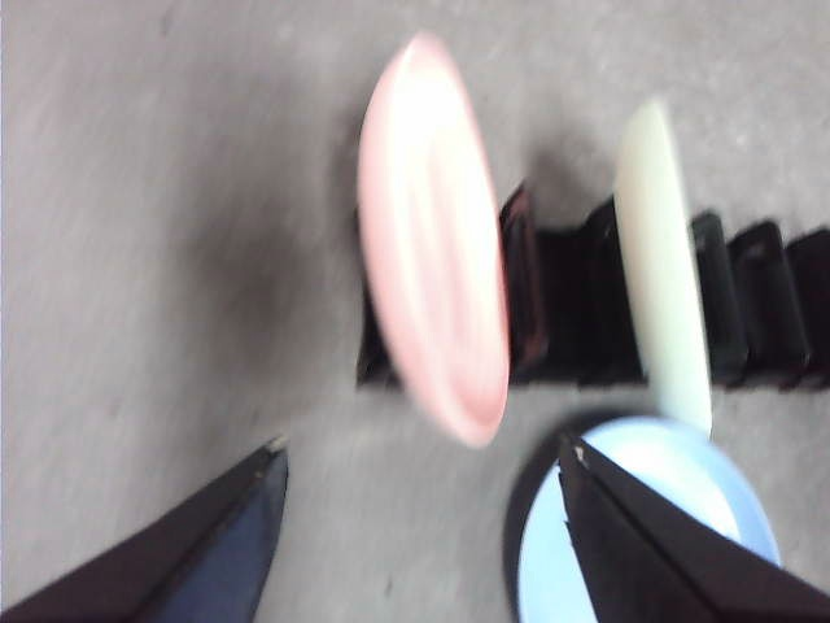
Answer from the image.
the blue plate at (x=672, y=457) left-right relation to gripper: right
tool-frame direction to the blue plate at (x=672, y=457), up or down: down
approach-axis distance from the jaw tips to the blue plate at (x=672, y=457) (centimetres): 24.6
